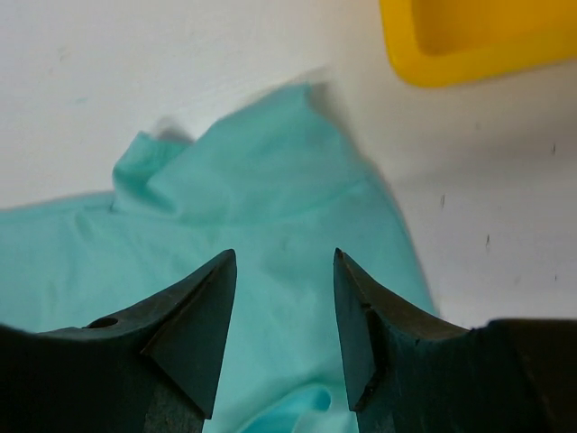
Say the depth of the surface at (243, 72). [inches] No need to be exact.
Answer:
9in.
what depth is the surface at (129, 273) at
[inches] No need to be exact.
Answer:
11in.
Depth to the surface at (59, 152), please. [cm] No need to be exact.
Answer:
27cm.
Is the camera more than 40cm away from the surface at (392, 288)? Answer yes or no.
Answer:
No.
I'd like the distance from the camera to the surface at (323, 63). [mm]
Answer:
207mm.
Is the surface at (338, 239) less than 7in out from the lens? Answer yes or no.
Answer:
No.
